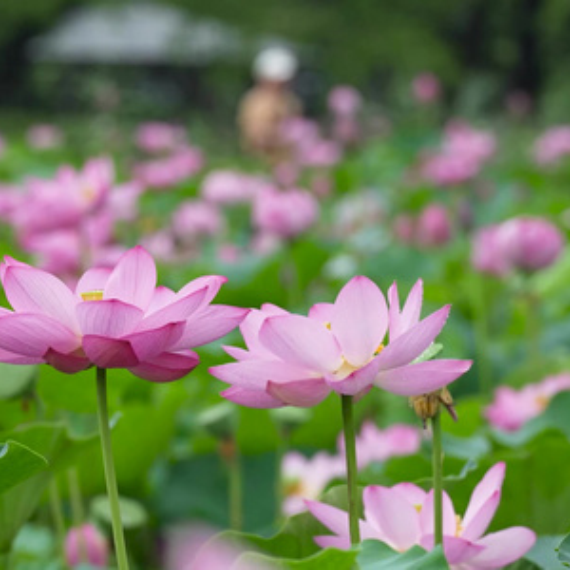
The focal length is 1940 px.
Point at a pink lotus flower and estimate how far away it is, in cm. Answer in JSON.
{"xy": [103, 320], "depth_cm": 174.9}
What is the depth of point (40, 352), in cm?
178.0
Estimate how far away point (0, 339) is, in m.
1.76
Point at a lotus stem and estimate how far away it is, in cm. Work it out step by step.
Location: (350, 466)
Edge pixels: (344, 394), (356, 544)
Size in pixels = √((356 − 344)² + (544 − 394)²) = 150 px
Physical size ≈ 13.6 cm
Distance from the camera = focal length × physical size ÷ size in pixels = 1940 × 13.6 ÷ 150 = 175.9 cm
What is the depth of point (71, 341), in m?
1.78
